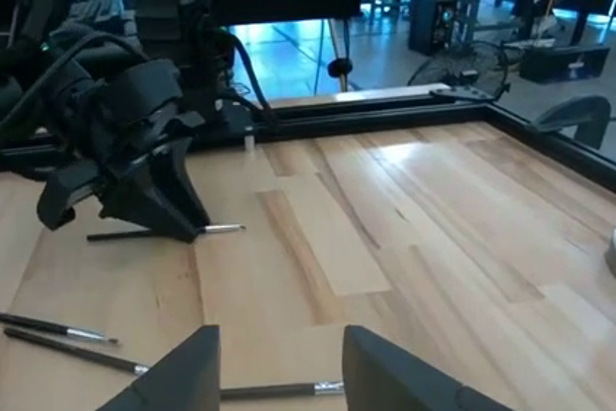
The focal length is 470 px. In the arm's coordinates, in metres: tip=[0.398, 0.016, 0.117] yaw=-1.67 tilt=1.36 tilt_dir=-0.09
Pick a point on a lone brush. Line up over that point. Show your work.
Lone brush: at (280, 389)
Where the gripper would land: below the image
Offset right in the image: about 0.004 m
Offset up in the image: about 0.101 m
Image right, in the arm's axes = (cos(yaw), sin(yaw)) = (cos(-1.67), sin(-1.67)) = (-0.099, -0.995)
Image up, in the arm's axes = (-sin(yaw), cos(yaw)) = (0.995, -0.099)
Move = offset right * image right + offset up * image up = 0.004 * (-0.099, -0.995) + 0.101 * (0.995, -0.099) = (0.100, -0.014) m
Goal = tip + move = (0.398, 0.016) + (0.100, -0.014) = (0.498, 0.002) m
Distance to move = sqrt(0.100^2 + (-0.014)^2) = 0.101 m
Lined up already (within 0.02 m)? 0.101 >= 0.02, so no
